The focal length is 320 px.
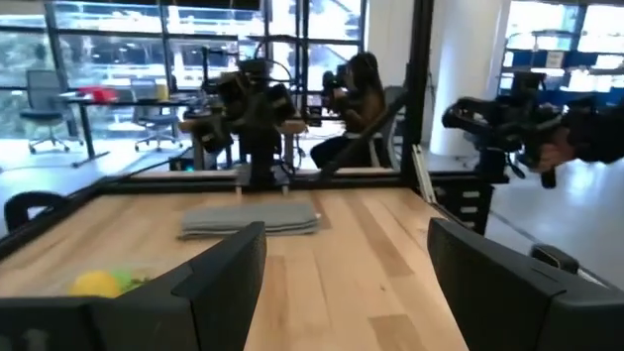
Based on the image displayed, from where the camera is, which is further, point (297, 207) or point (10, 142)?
point (10, 142)

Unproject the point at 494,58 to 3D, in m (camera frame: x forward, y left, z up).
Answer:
(4.114, -2.376, 1.526)

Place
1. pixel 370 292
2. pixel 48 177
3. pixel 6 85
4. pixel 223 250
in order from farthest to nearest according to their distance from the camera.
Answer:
1. pixel 6 85
2. pixel 48 177
3. pixel 370 292
4. pixel 223 250

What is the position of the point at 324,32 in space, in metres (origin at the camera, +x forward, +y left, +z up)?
(4.173, -0.162, 1.862)

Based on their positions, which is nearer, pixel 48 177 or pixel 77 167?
pixel 48 177

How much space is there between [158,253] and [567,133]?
765 mm

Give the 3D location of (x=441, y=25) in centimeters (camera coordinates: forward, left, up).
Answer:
(429.2, -174.6, 202.6)

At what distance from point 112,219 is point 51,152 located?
425.9 centimetres

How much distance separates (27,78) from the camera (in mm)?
3674

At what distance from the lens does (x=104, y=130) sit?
3.891m

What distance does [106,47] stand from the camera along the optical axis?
3.758 metres

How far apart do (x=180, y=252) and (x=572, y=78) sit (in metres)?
5.604

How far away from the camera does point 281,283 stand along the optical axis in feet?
1.374

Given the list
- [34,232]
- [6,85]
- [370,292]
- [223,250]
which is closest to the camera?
[223,250]

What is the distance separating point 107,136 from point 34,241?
4005 millimetres

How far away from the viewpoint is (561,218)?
109.84 inches

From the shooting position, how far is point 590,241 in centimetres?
240.0

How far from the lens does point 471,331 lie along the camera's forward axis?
0.081 metres

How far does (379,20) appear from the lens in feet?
13.974

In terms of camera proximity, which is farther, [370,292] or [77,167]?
[77,167]

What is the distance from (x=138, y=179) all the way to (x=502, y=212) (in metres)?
3.059

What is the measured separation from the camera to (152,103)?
3.647 metres

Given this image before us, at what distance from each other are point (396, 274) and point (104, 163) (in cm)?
418.3
